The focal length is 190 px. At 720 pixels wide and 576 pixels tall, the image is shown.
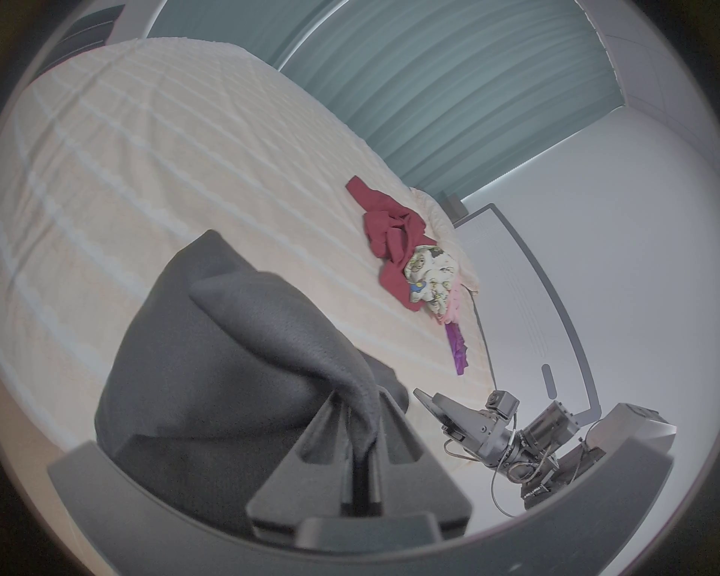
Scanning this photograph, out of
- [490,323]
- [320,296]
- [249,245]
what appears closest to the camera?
[249,245]

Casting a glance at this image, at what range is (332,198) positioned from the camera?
0.415m

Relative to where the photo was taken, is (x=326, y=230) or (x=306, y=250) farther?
(x=326, y=230)

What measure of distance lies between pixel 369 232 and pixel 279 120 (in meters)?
0.413

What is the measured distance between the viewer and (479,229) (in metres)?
1.215

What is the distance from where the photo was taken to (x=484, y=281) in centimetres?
102.8

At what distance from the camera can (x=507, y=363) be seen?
73.4 cm

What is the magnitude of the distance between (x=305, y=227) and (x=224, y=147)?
0.677 feet

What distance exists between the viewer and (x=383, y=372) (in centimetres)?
26.7

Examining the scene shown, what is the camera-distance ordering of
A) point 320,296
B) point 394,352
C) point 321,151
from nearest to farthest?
1. point 320,296
2. point 394,352
3. point 321,151

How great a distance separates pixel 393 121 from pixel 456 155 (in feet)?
1.873

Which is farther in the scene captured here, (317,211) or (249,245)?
(317,211)

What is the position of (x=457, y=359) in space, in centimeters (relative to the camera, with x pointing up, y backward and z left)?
(-22.0, -54.1, -30.3)

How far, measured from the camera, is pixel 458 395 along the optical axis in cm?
46.4

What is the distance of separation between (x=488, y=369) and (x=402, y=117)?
1.657 meters

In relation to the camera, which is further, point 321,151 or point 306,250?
point 321,151

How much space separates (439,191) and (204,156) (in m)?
1.812

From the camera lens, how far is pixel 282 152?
35.8 cm

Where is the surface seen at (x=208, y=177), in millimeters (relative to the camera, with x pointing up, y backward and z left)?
(155, -207, 210)

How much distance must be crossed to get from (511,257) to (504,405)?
1092mm

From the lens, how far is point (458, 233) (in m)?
1.345

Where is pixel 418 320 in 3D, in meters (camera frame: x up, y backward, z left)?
(-0.081, -0.471, -0.149)

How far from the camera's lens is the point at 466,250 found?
122.0 centimetres
